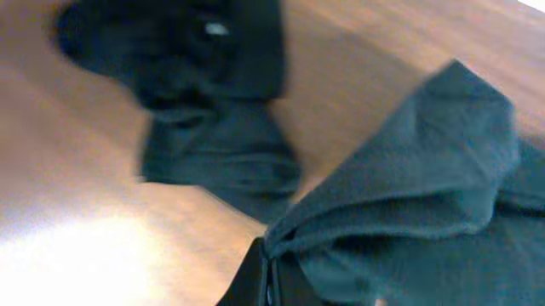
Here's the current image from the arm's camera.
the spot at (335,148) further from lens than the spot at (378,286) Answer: yes
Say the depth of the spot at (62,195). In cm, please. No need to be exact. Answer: 31 centimeters
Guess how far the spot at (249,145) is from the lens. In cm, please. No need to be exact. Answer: 29 centimeters
